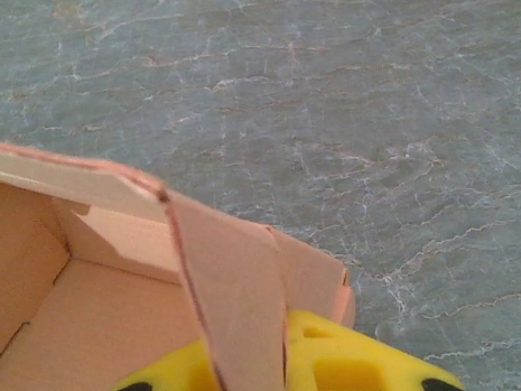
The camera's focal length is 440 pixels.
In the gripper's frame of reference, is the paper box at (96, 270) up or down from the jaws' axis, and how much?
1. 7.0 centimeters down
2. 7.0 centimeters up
1

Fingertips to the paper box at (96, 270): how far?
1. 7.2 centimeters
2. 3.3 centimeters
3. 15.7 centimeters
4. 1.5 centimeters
3

